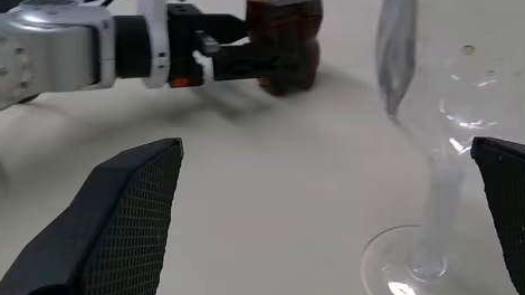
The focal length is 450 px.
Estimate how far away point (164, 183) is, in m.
0.090
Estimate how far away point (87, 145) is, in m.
0.358
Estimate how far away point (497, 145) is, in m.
0.095
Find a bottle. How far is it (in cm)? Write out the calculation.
Location: (284, 0)
Edge pixels: (247, 3), (321, 0)
Size in the image = sqrt((321 - 247)^2 + (3 - 0)^2) = 74 px
Real size ≈ 6.4 cm
Distance from the camera = focal length * real size / size in the image = 450 * 6.4 / 74 = 38.9 cm
